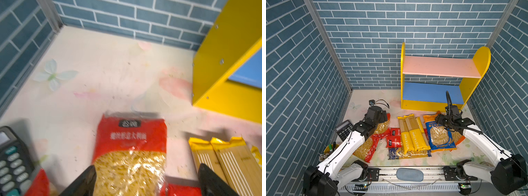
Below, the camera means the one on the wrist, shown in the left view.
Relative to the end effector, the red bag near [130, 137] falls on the left.
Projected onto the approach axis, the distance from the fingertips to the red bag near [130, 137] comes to 5 in.
